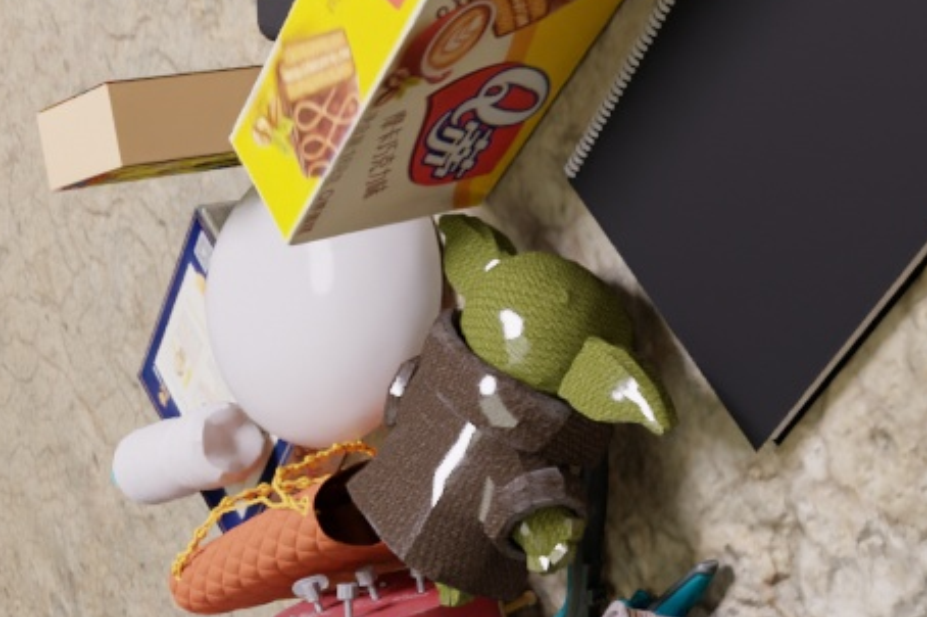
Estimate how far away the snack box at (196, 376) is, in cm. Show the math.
Edges: (208, 205), (227, 529)
True size ≈ 17.9 cm
Apparent size = sqrt((227 - 208)^2 + (529 - 205)^2) = 325 px
Focal length ≈ 1870 px
Distance from the camera = focal length * true size / apparent size = 1870 * 17.9 / 325 = 103.0 cm
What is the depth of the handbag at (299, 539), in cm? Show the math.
Edges: (168, 587), (376, 533)
True size ≈ 10.5 cm
Apparent size = sqrt((376 - 168)^2 + (587 - 533)^2) = 215 px
Distance from the camera = focal length * true size / apparent size = 1870 * 10.5 / 215 = 91.3 cm
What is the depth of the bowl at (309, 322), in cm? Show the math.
Edges: (260, 198), (260, 429)
True size ≈ 11.3 cm
Apparent size = 429 - 198 = 231 px
Distance from the camera = focal length * true size / apparent size = 1870 * 11.3 / 231 = 91.5 cm
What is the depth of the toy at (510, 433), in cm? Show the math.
Edges: (566, 258), (450, 604)
True size ≈ 15.3 cm
Apparent size = sqrt((566 - 450)^2 + (604 - 258)^2) = 365 px
Distance from the camera = focal length * true size / apparent size = 1870 * 15.3 / 365 = 78.4 cm
